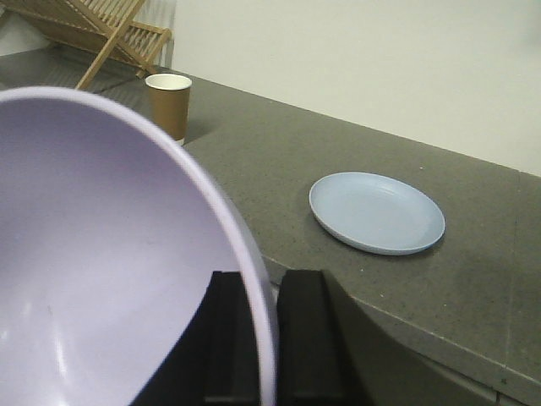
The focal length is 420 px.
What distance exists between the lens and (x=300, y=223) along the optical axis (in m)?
0.687

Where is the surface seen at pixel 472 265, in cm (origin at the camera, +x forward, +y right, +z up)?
(64.4, 30.5, -11.7)

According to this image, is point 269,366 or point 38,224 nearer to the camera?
point 269,366

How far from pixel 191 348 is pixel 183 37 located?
1.297 m

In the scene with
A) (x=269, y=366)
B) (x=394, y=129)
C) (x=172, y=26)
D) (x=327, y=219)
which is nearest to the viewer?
(x=269, y=366)

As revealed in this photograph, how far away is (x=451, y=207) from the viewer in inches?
30.66

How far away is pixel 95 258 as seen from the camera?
0.152 m

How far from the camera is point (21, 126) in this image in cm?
11.9

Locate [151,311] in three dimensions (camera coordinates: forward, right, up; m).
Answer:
(0.148, -0.042, -0.043)

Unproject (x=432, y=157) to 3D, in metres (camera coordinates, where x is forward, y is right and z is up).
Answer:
(0.957, 0.363, 0.069)

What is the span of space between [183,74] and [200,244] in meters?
1.215

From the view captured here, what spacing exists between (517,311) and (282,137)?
0.580m

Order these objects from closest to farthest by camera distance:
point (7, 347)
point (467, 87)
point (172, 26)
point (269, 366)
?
point (269, 366), point (7, 347), point (467, 87), point (172, 26)

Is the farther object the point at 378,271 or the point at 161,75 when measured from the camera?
the point at 161,75

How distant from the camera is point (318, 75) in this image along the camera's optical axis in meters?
1.093

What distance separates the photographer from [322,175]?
32.92 inches

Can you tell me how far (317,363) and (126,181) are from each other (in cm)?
8.8

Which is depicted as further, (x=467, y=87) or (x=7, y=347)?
(x=467, y=87)

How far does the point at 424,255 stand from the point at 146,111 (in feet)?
2.324

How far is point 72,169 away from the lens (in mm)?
135

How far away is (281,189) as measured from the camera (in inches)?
30.37

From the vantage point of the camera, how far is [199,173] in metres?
0.094

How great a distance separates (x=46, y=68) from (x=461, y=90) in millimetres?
1088
